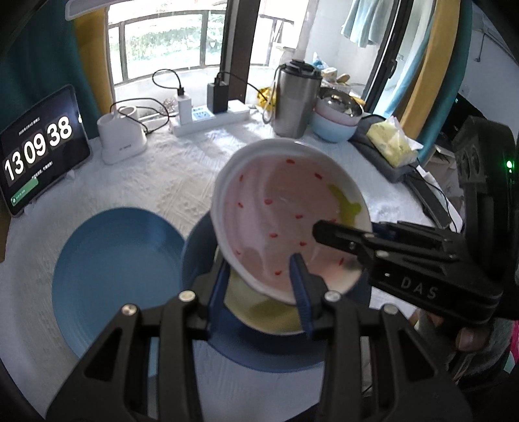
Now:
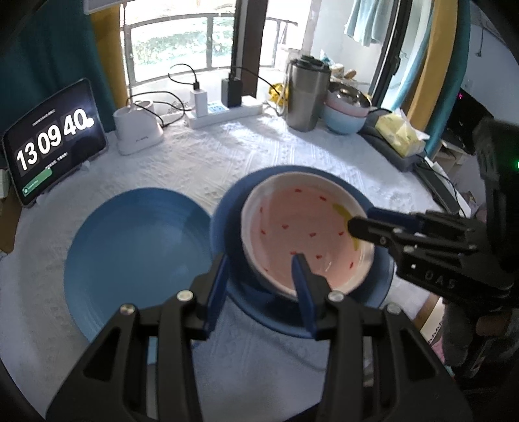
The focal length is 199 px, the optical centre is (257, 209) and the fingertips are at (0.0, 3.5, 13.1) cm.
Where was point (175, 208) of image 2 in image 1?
[153, 228]
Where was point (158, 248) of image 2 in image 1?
[139, 267]
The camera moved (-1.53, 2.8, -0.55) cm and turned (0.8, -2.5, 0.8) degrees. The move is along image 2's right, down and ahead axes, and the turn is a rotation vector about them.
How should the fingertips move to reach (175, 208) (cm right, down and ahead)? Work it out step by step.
Same point in image 1: (153, 228)
Lens distortion: too large to triangulate
Depth by eye: about 21.7 cm
Right of the camera: about -9.6 cm
Down from the camera: about -0.2 cm
From the fingertips = (right, down, depth) - fingertips = (-9.6, -0.2, 21.7) - (0.0, 3.5, 13.1) = (-9.6, -3.7, 8.6) cm
Is that point where the fingertips would close? no
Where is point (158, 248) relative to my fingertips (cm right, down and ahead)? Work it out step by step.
Same point in image 1: (139, 267)
Lens distortion: too large to triangulate
Depth by eye: about 20.0 cm
Right of the camera: about -11.1 cm
Down from the camera: about 4.3 cm
From the fingertips = (right, down, depth) - fingertips = (-11.1, 4.3, 20.0) - (0.0, 3.5, 13.1) = (-11.1, 0.8, 6.9) cm
Is that point where the fingertips would close? no
